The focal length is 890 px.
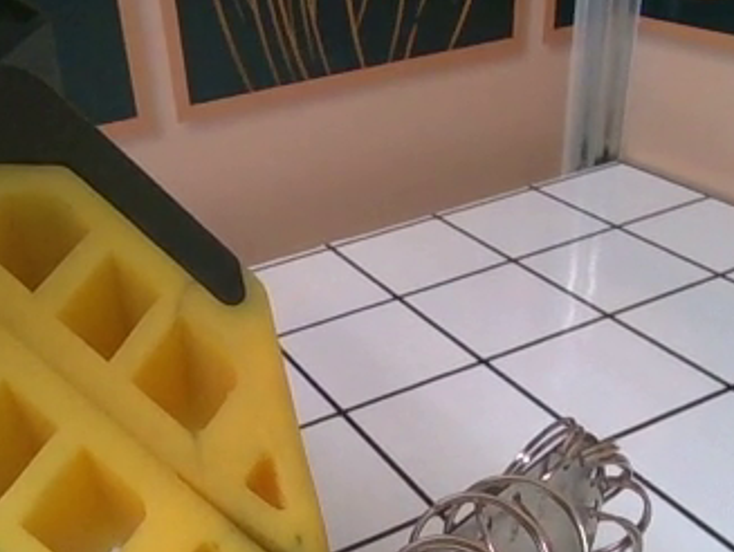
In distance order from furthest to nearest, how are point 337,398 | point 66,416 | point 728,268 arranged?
point 728,268 → point 337,398 → point 66,416

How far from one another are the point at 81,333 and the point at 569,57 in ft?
2.733

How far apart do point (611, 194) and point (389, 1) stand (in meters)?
0.245

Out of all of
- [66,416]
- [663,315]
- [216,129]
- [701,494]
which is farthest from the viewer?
[216,129]

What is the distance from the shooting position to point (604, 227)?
0.725 metres

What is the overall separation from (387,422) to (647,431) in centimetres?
14.1

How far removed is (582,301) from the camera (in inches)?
24.43

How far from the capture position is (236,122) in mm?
721

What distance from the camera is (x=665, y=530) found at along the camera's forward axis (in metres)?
0.423

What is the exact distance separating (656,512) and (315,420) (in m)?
0.189

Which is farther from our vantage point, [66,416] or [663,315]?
[663,315]

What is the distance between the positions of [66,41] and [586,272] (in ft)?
1.335

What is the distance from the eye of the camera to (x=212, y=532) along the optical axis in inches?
3.64

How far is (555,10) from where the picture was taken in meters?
0.846

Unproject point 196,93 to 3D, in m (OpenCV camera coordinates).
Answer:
(-0.133, -0.140, 0.697)

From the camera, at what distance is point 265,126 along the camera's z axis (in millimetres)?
736

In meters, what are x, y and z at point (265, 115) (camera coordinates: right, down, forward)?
(-0.083, -0.128, 0.733)

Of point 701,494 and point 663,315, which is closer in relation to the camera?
point 701,494

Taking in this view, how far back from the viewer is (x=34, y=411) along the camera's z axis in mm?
90

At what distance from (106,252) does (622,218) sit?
683 millimetres

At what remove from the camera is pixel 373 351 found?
0.574m

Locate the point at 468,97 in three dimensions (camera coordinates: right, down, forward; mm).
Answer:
(88, -157, 830)

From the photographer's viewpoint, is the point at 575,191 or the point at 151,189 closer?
the point at 151,189
